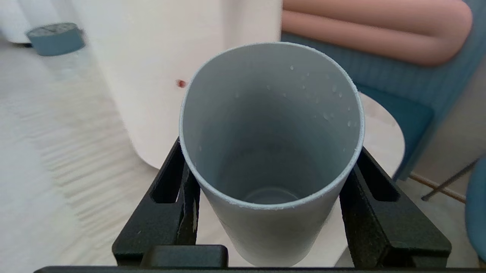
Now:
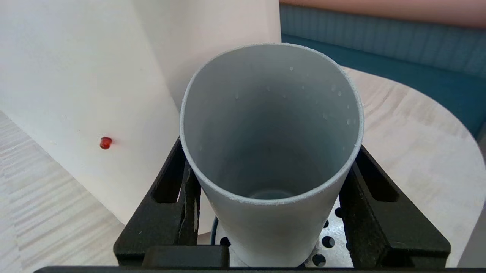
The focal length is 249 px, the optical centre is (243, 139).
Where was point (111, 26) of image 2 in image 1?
[204, 14]
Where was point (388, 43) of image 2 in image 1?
[350, 69]
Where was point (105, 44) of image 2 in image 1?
[197, 23]
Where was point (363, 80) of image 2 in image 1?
hidden
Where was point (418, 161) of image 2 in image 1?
[365, 140]
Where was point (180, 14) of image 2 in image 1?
[236, 14]
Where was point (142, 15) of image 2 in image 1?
[220, 11]
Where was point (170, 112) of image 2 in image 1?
hidden
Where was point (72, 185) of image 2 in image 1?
[93, 147]
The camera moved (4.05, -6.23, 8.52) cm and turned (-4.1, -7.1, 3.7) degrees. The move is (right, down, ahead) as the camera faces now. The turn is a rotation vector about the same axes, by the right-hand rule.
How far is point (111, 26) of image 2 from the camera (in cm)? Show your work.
In image 1: (204, 14)
Lens distortion: small
Corrected for the turn = (204, 14) rotated by (4.1, 7.1, -3.7) degrees = (226, -5)
Shift in x = 226 - 111 = 115 px
Pixels from centre = 226 - 243 = -17 px
Depth = (focal length * move right - pixels from centre * move ahead) / shift = (249 * 4.05 - (-17) * 8.52) / 115 = (1008.45 - (-144.84)) / 115 = 1153.29 / 115 = 10.0 cm
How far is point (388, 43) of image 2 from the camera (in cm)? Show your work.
In image 1: (350, 69)
Lens distortion: small
Corrected for the turn = (350, 69) rotated by (4.1, 7.1, -3.7) degrees = (386, 36)
Shift in y = 36 - 43 = -7 px, too small to triangulate
Depth ~ 94.4 cm
